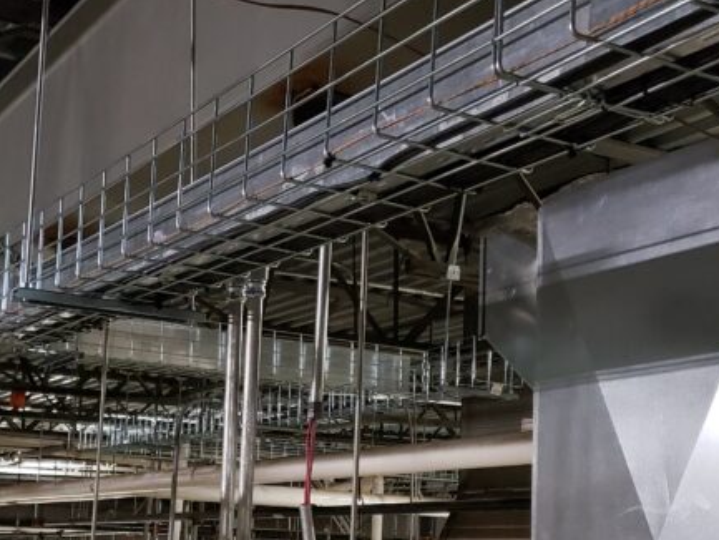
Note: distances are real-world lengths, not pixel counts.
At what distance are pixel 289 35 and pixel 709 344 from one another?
152 cm

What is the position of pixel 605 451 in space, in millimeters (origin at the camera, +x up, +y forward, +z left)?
(-366, 2247, -498)

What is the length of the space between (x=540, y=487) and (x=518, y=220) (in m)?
2.10

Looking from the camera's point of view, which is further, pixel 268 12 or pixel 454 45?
pixel 268 12

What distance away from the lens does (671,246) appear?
219 cm

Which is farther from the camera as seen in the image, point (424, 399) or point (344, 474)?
point (424, 399)

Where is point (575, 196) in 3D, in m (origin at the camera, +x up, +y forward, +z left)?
(0.15, 2.44, -0.46)

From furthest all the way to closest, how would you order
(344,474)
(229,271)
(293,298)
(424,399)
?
1. (293,298)
2. (424,399)
3. (344,474)
4. (229,271)

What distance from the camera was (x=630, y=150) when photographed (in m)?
2.63

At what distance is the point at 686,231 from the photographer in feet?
7.10

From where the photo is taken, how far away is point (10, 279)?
3607 mm

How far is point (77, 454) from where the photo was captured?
855cm

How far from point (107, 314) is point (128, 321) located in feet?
6.64

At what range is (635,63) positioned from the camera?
68.9 inches

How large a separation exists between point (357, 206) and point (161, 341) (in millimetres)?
3176

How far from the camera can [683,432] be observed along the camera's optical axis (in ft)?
6.82

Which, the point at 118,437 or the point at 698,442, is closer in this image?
the point at 698,442

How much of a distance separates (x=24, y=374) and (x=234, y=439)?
710cm

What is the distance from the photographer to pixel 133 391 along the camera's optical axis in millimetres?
11125

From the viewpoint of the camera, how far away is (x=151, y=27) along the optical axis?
4.01m

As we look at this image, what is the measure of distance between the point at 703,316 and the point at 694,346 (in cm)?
6

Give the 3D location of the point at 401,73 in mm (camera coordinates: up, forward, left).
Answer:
(371, 2219, -81)

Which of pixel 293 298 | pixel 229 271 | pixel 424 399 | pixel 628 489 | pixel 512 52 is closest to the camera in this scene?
pixel 512 52
